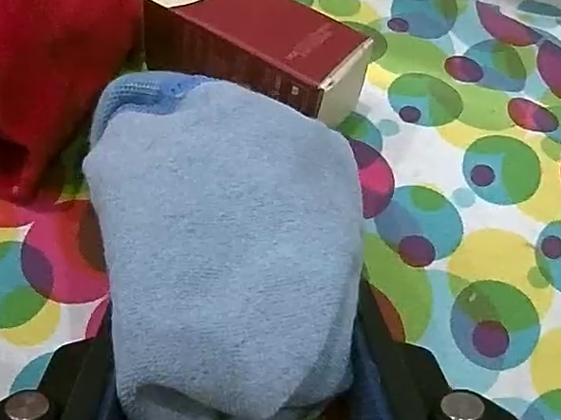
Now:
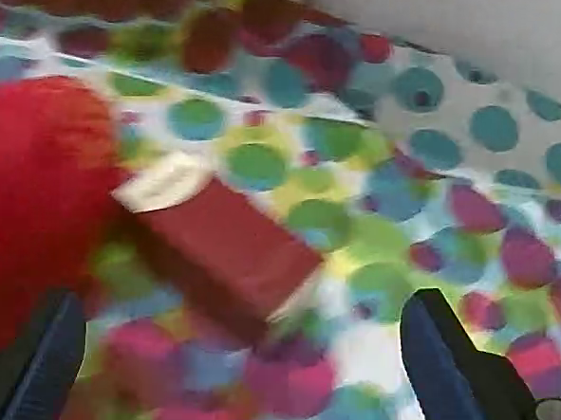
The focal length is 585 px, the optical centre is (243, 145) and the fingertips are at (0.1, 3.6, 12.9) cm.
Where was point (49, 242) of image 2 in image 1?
[70, 40]
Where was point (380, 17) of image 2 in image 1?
out of view
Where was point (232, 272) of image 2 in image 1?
[271, 52]
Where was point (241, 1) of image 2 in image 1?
out of view
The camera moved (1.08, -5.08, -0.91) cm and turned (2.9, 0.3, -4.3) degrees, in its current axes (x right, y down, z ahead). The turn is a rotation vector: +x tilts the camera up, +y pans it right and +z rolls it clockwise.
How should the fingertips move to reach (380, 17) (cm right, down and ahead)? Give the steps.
Same point in image 1: out of view, so can't triangulate
Depth ≈ 27.0 cm
Right of the camera ≈ 6.6 cm
Down from the camera ≈ -6.1 cm
From the fingertips = (right, down, depth) − fingertips = (6.6, -6.1, 27.0) − (0.1, 3.6, 12.9) = (6.5, -9.7, 14.1) cm
Would closing now pinch that exact spot? no
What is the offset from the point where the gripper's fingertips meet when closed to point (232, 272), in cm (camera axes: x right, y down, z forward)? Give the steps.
Same point in image 1: (271, 52)
Lens distortion: small
Corrected for the turn = (271, 52) rotated by (-2.9, -0.3, 4.3) degrees = (273, 84)
Disparity in y = 84 − 272 = -188 px
Pixels from centre = 84 − 145 = -61 px
Depth = (focal length × move down − pixels from centre × move ahead) / disparity = (585 × (-5.08) − (-61) × (-0.91)) / (-188) = (-2971.8 − 55.51) / (-188) = -3027.31 / (-188) = 16.1 cm
Right of the camera = (x − centre x) × depth / focal length = (232 − 243) × 16.1 / 585 = -0.3 cm
Down from the camera = (y − centre y) × depth / focal length = (272 − 145) × 16.1 / 585 = 3.5 cm
From the fingertips = (right, down, depth) − fingertips = (-0.3, 3.5, 16.1) − (0.1, 3.6, 12.9) = (-0.4, -0.1, 3.2) cm
Would closing now pinch that exact spot? no
